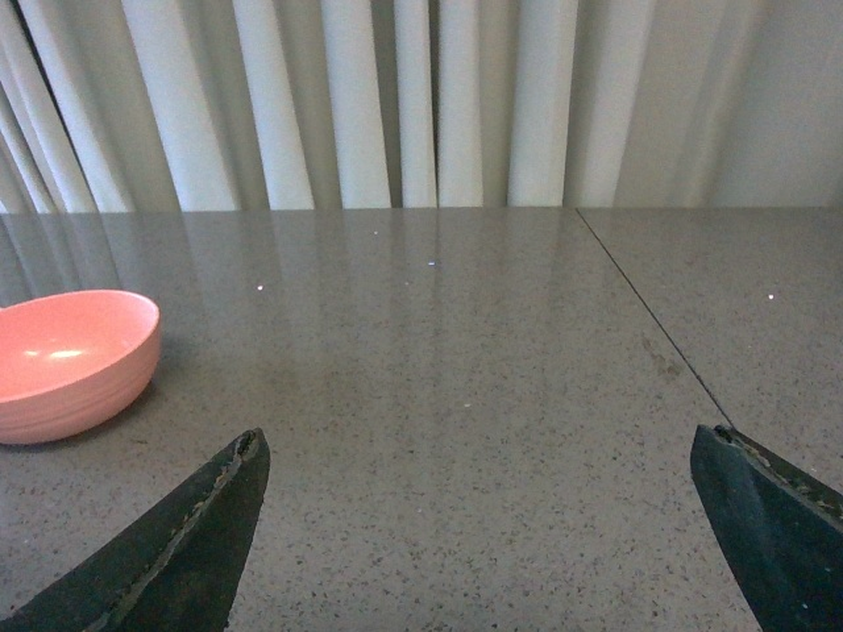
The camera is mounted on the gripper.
1. Please say distance from gripper finger tip until the bowl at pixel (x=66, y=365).
15.3 inches
